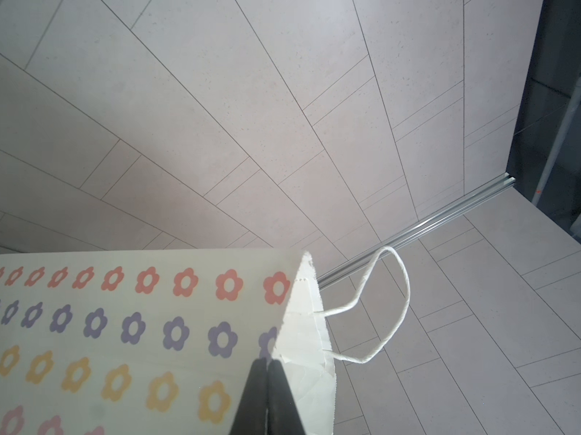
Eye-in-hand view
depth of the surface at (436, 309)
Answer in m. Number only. 0.738
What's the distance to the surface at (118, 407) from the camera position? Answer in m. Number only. 0.095
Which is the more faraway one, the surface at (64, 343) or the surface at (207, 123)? surface at (207, 123)
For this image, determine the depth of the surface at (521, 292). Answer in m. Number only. 0.675
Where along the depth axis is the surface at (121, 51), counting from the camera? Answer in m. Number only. 0.320
